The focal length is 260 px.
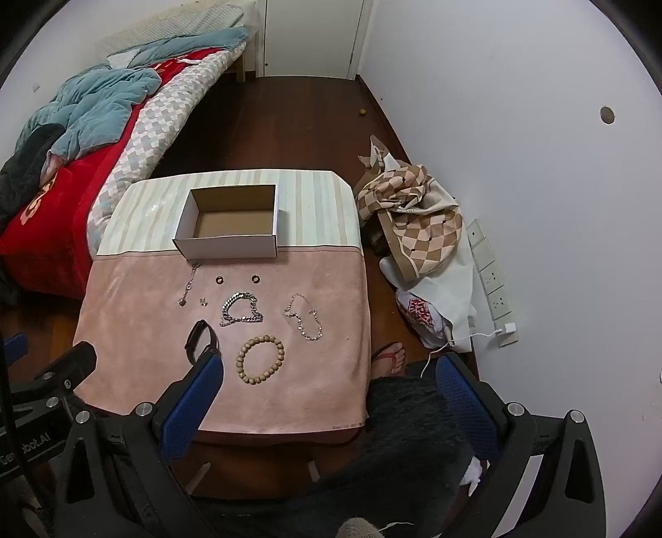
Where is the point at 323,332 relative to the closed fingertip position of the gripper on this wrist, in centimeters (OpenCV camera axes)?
(-1.0, 4.5, 27.1)

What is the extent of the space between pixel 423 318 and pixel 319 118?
4.564ft

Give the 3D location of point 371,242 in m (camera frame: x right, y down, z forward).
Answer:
(0.158, -0.145, 0.931)

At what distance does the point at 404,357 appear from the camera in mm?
812

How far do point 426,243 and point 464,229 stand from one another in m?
0.169

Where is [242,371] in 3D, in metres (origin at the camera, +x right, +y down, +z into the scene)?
(-0.130, 0.135, 0.354)

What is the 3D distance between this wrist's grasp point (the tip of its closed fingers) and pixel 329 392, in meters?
0.265

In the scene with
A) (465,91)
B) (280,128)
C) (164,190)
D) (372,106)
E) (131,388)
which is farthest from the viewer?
(372,106)

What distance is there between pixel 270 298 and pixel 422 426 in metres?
0.306

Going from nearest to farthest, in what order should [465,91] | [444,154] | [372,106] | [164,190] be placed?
1. [164,190]
2. [465,91]
3. [444,154]
4. [372,106]

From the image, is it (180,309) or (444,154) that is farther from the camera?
(444,154)

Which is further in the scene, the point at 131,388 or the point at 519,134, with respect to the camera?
the point at 519,134

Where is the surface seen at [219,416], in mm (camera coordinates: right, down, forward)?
(-165, 202, 318)

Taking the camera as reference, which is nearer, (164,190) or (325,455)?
(164,190)

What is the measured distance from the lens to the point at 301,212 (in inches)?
19.57

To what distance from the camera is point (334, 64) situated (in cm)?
166.6

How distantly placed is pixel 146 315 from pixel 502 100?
42.33 inches

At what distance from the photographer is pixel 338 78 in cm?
181.4

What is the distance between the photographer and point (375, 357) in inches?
30.59

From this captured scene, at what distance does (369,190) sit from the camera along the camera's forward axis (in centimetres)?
83.5

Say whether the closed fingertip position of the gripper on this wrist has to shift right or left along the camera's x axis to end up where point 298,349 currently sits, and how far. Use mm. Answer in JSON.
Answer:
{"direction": "left", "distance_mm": 49}

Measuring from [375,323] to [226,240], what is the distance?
62.7 cm

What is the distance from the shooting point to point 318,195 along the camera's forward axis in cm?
51.8

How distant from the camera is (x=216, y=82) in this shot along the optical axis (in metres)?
1.595

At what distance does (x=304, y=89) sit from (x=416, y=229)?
1652 mm

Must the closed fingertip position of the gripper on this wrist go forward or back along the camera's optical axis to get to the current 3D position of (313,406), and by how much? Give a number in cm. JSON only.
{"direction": "forward", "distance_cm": 21.8}

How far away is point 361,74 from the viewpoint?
1718 millimetres
